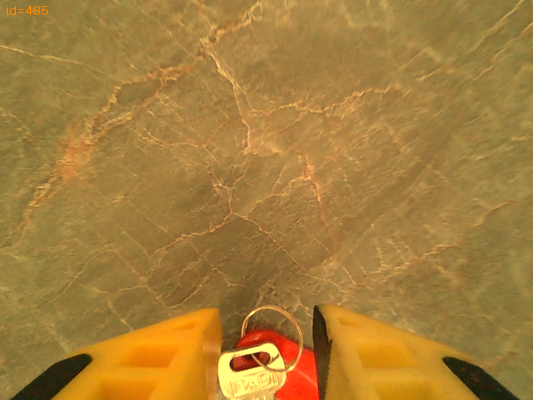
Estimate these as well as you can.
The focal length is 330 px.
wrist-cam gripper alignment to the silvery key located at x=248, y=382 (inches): 0.3 left / 1.6 down
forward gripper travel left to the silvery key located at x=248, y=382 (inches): 0.4
